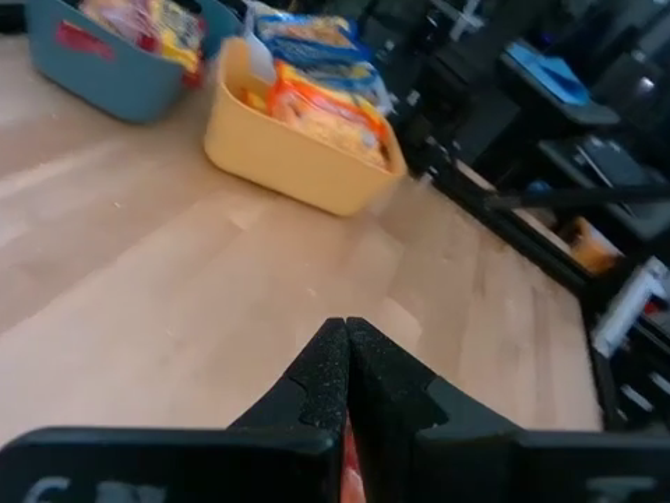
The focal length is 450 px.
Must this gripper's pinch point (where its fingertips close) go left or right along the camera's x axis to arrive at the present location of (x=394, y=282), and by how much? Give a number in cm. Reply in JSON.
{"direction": "right", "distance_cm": 6.0}

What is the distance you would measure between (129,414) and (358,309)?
0.225 m

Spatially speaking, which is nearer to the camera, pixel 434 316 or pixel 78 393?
pixel 78 393

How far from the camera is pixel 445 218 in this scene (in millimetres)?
661

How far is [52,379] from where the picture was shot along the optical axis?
0.237 metres

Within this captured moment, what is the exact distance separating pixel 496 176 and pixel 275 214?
87.1 centimetres

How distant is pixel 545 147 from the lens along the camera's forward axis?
41.50 inches

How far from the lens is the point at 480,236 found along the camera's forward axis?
2.253ft

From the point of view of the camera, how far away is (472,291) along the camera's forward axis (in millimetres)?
564

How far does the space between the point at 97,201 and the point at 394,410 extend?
33.5 cm

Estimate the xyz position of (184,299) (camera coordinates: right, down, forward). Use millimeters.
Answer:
(-109, 35, 321)

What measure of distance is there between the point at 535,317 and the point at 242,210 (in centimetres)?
41.3

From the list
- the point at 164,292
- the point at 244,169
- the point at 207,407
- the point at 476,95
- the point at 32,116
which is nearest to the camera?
the point at 207,407

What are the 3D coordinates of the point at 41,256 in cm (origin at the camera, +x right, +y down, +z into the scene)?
(-19.2, 0.3, 27.9)

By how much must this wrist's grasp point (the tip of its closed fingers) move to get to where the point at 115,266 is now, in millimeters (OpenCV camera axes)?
(-156, -10, 196)

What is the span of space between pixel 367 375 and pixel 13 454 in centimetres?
5.6

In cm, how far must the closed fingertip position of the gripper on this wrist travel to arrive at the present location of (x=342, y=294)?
31.5

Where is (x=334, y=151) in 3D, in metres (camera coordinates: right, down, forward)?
(-0.002, -0.096, 0.436)

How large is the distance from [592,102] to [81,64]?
1.204m

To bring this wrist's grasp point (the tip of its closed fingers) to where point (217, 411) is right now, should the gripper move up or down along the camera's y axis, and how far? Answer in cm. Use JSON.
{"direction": "down", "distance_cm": 8.1}

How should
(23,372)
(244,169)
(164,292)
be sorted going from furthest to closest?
(244,169)
(164,292)
(23,372)

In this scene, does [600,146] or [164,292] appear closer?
[164,292]

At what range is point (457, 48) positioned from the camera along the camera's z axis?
24.79 inches

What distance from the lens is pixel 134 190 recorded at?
0.363 m

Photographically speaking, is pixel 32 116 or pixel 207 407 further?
pixel 32 116

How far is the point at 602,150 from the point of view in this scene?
113.2cm

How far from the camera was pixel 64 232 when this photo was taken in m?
0.301
